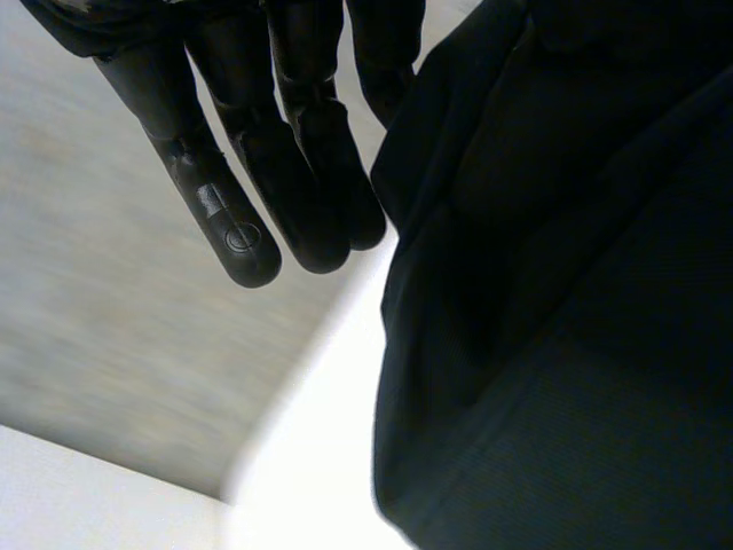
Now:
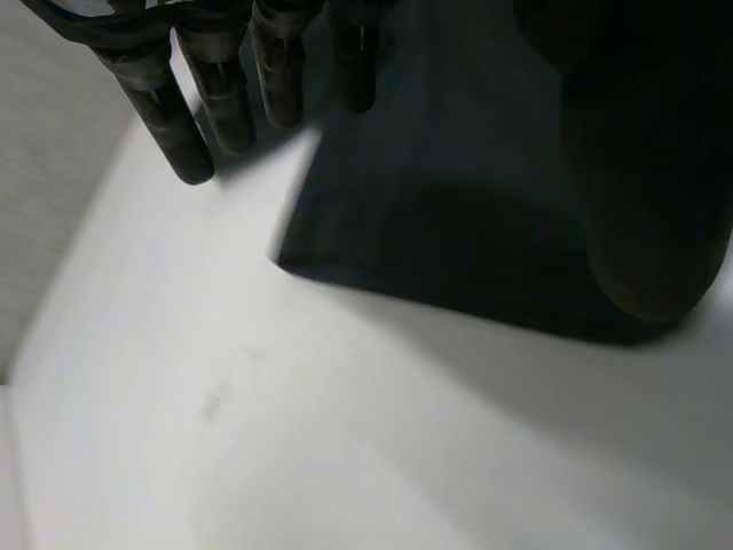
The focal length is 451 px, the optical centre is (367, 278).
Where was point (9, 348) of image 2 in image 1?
[233, 460]
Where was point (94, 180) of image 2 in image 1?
[343, 286]
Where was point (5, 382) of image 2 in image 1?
[222, 497]
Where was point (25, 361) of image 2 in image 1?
[246, 483]
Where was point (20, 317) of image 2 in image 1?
[248, 428]
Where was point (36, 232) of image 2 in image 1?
[279, 338]
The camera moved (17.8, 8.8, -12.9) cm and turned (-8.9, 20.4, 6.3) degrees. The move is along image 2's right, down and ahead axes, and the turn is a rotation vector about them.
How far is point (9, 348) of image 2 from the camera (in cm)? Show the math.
Same point in image 1: (233, 460)
Lens distortion: small
With the camera's turn undone = (233, 460) rotated by (8.9, -20.4, -6.3) degrees = (65, 432)
Disparity in y = 432 - 348 = 84 px
Pixels from centre = 432 - 278 = 154 px
Depth = (focal length × move down - pixels from centre × move ahead) / disparity = (451 × 8.8 - 154 × (-12.9)) / 84 = (3968.8 - (-1986.6)) / 84 = 5955.4 / 84 = 70.9 cm
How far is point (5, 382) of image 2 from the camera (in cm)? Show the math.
Same point in image 1: (222, 497)
Lens distortion: small
With the camera's turn undone = (222, 497) rotated by (8.9, -20.4, -6.3) degrees = (58, 473)
Disparity in y = 473 - 382 = 91 px
Pixels from centre = 473 - 278 = 195 px
Depth = (focal length × move down - pixels from centre × move ahead) / disparity = (451 × 8.8 - 195 × (-12.9)) / 91 = (3968.8 - (-2515.5)) / 91 = 6484.3 / 91 = 71.3 cm
